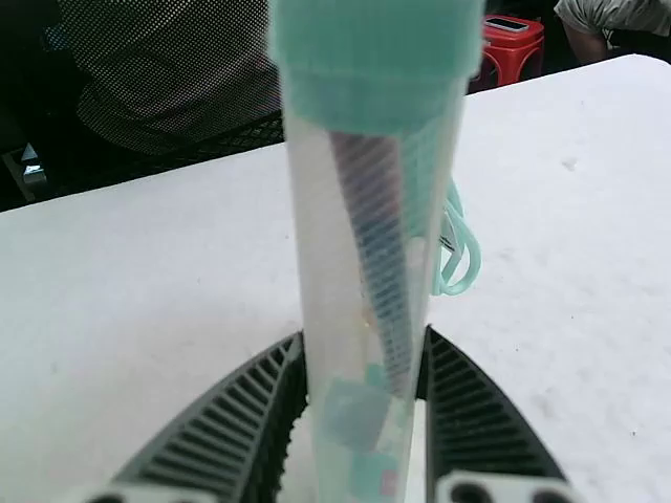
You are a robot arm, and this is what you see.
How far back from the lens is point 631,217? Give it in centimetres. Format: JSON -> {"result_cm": 31.4}
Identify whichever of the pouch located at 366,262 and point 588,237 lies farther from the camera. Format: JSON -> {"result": "point 588,237"}
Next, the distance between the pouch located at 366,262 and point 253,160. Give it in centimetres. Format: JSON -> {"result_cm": 34.9}
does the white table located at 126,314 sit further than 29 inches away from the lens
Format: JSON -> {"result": false}
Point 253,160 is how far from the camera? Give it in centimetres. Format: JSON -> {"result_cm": 41.8}
